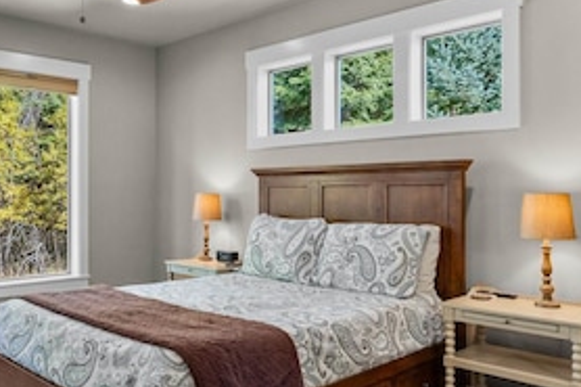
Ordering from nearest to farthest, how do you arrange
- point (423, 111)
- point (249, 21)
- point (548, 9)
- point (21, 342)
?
point (21, 342), point (548, 9), point (423, 111), point (249, 21)

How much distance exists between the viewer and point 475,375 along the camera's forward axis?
3588 millimetres

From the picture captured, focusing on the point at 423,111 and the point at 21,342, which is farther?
the point at 423,111

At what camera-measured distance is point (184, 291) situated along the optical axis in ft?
11.4

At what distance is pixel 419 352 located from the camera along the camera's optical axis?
332 centimetres

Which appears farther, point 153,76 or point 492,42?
point 153,76

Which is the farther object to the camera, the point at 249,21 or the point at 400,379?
the point at 249,21

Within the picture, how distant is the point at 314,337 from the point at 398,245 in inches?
42.5

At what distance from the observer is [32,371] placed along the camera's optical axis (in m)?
2.66

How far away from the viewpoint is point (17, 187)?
490 cm

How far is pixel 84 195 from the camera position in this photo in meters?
5.25

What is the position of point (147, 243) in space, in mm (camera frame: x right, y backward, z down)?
(-1500, -5840, 512)

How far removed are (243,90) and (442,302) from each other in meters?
2.53

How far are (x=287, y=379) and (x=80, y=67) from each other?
3.87 m

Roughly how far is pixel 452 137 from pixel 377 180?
56cm

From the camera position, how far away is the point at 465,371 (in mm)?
3609

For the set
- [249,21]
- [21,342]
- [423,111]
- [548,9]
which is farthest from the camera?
[249,21]

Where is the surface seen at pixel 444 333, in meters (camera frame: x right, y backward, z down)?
(0.86, -3.50, 0.81)

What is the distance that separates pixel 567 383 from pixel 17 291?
4091mm

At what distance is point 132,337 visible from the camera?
230cm

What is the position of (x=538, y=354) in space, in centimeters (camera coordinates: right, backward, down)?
(133, -339, 88)

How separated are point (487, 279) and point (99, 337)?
236 cm

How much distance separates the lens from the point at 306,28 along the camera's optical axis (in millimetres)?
4591
